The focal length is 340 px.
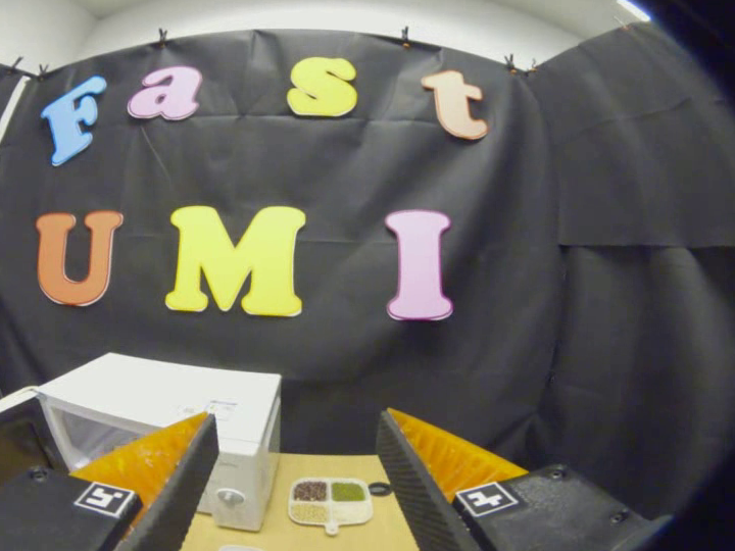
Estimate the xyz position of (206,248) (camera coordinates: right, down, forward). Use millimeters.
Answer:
(-391, -80, 730)

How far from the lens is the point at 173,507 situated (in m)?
0.061

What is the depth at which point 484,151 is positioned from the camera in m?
0.860

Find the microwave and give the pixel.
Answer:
[170,415]

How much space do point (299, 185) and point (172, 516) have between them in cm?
82.0

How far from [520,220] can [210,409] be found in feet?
3.023

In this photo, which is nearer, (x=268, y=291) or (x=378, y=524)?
(x=378, y=524)

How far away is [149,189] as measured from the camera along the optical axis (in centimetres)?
68.3

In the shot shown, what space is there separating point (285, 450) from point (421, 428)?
0.825 m

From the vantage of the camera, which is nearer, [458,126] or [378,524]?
[378,524]

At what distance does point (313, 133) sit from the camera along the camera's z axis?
0.791m

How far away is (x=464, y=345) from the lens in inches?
33.30

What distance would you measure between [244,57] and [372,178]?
0.594 metres

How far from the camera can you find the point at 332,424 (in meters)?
0.788

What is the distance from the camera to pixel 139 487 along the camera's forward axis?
0.060m

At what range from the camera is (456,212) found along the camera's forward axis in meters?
0.840

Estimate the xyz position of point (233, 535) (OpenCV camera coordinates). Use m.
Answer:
(-0.192, 0.513, 0.357)

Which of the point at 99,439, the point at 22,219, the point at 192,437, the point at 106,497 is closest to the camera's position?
the point at 106,497
